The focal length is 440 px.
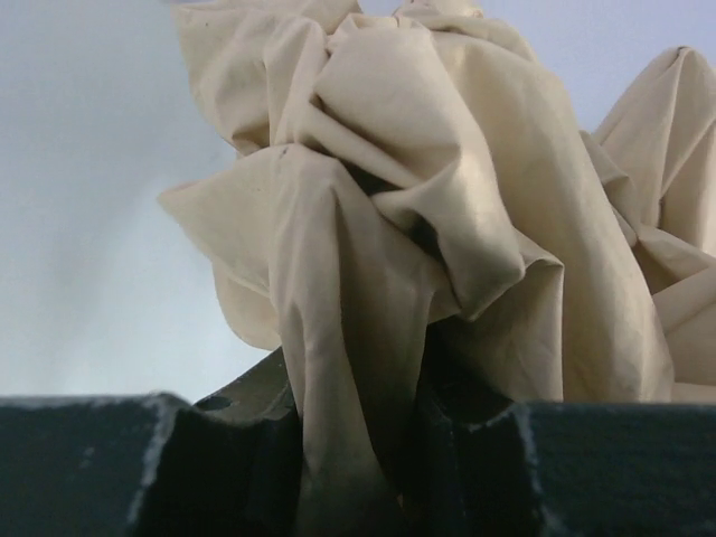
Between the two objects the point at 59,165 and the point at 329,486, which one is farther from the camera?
the point at 59,165

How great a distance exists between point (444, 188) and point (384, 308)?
0.025 m

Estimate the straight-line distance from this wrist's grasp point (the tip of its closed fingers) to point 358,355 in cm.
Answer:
6.2

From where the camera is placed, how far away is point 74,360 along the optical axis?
268 millimetres

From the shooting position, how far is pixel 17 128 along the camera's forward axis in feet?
0.873

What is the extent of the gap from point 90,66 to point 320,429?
0.347 metres

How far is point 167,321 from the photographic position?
1.059 feet

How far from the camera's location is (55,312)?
0.868 feet

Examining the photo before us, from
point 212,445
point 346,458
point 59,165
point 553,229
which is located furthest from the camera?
point 59,165

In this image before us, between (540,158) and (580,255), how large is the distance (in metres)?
0.025

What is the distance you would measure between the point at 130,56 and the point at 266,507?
1.249ft

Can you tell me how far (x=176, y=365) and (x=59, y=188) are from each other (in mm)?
142

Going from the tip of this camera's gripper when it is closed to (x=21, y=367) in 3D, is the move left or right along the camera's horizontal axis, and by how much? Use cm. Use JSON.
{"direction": "left", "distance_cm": 19.3}

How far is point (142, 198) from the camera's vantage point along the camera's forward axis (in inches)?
12.80

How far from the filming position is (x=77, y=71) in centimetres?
30.2

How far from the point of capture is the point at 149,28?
0.356 m

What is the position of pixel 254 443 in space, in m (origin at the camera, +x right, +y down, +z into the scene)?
(-0.012, 0.018, 0.047)

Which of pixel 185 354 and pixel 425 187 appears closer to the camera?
pixel 425 187

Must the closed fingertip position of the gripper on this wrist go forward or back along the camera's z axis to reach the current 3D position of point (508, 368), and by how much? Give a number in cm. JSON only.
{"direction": "back", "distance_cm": 5.4}

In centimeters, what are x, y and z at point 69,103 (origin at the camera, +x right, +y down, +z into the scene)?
(-19.9, -11.4, 29.4)

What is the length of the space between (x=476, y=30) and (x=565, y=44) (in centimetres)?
37.2

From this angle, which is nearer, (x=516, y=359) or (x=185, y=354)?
(x=516, y=359)

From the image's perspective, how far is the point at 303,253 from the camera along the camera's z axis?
0.079 m

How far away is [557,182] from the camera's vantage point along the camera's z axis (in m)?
0.098

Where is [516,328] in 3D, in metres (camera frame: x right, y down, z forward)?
(0.034, 0.012, 0.096)

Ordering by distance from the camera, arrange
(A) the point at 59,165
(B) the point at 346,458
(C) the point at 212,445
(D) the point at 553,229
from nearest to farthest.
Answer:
1. (C) the point at 212,445
2. (B) the point at 346,458
3. (D) the point at 553,229
4. (A) the point at 59,165

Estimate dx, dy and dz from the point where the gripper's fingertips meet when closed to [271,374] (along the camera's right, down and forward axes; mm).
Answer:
(-18, 4, -59)
